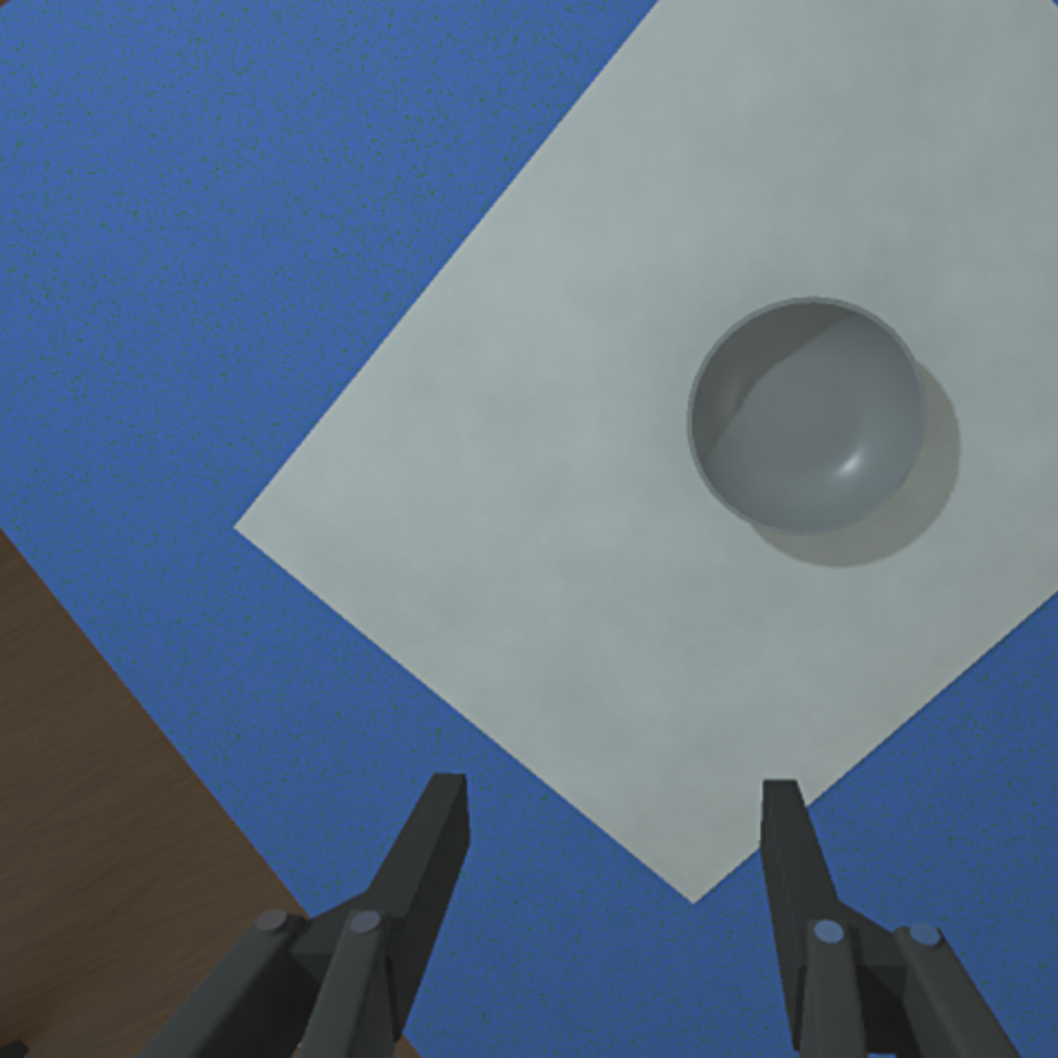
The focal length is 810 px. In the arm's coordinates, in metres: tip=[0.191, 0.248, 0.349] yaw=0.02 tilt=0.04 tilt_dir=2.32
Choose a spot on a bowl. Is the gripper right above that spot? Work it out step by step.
Bowl: at (807, 415)
Going straight down, the gripper lands at: (662, 483)
Offset right in the image ≈ 0.086 m
Offset up in the image ≈ 0.044 m
Image right, in the arm's axes = (cos(yaw), sin(yaw)) = (cos(0.02), sin(0.02)) = (1.000, 0.020)
Image up, in the arm's axes = (-sin(yaw), cos(yaw)) = (-0.020, 1.000)
Move = offset right × image right + offset up × image up = 0.086 × (1.000, 0.020) + 0.044 × (-0.020, 1.000) = (0.085, 0.046) m
New position = tip + move = (0.191, 0.248) + (0.085, 0.046) = (0.276, 0.294) m
Length of the move = √(0.085² + 0.046²) = 0.097 m
Lined up (within 0.02 m)? 0.097 ≥ 0.02, so no
